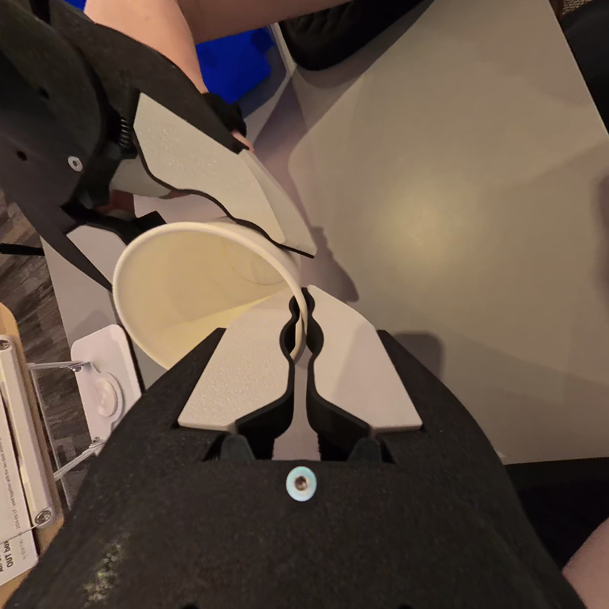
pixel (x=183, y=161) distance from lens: 10.8cm
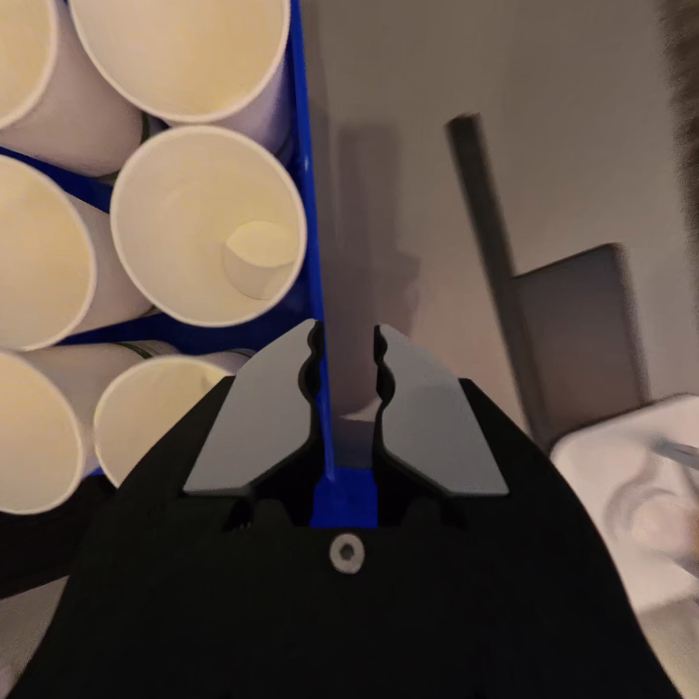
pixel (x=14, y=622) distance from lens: 28.7cm
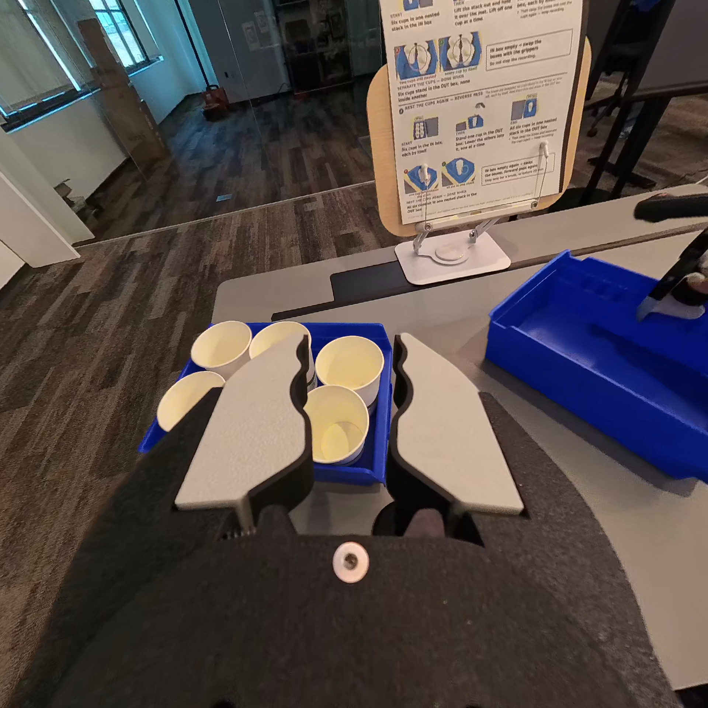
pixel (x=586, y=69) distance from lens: 44.8cm
